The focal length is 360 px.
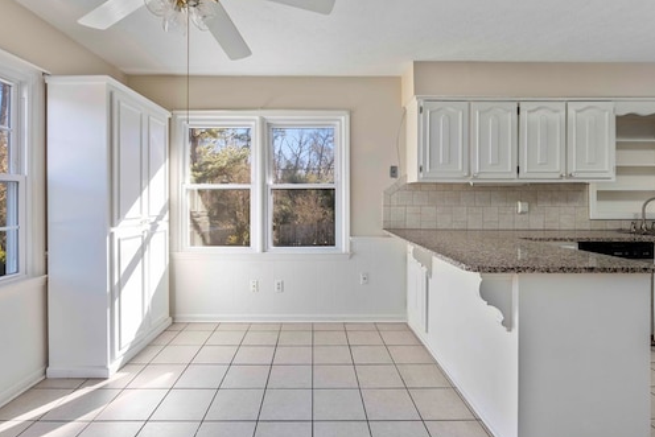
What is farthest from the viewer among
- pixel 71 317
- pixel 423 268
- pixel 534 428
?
pixel 423 268

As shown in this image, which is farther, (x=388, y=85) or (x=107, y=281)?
(x=388, y=85)

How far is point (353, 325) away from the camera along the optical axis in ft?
11.5

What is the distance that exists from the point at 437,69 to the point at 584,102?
4.29 feet

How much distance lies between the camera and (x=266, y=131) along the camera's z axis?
11.5 ft

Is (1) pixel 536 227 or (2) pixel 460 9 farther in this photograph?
(1) pixel 536 227

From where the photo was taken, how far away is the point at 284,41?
272 cm

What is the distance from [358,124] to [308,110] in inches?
20.4

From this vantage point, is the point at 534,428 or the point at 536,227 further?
the point at 536,227

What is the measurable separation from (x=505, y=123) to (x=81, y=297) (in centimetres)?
362

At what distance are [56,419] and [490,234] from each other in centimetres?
330

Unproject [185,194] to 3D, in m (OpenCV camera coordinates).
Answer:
(-1.43, -0.24, 3.53)

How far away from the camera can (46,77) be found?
2.33 metres

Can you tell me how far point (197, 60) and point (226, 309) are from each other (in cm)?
233

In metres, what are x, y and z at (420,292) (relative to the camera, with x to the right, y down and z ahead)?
(0.79, 0.62, 3.08)

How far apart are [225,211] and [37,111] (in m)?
1.69

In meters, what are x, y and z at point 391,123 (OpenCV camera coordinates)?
(0.63, -0.95, 3.56)

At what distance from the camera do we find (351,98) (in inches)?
139

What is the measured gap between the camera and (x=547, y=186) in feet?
11.4

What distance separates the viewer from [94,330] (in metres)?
2.43

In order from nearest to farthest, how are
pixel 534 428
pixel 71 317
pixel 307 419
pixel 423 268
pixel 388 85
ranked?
pixel 534 428 < pixel 307 419 < pixel 71 317 < pixel 423 268 < pixel 388 85

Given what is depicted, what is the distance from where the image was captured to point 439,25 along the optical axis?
2527 millimetres

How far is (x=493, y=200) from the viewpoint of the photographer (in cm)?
349
